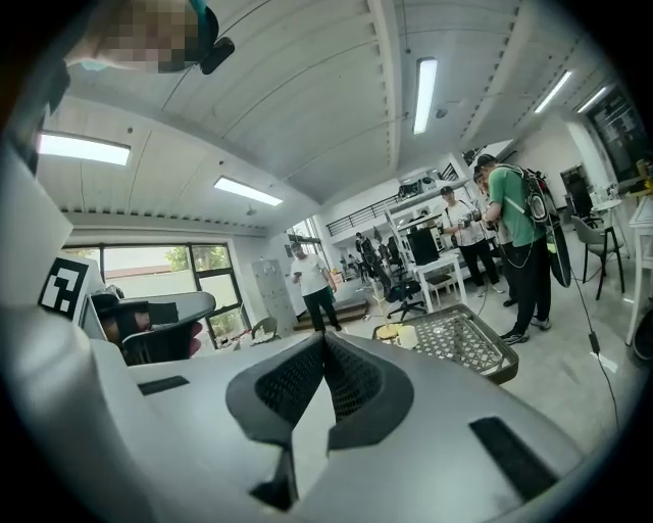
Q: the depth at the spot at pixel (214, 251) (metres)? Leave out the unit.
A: 3.108
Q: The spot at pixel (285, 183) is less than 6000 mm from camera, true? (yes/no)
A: Yes
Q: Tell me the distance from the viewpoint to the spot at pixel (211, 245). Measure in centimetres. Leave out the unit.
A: 306.2
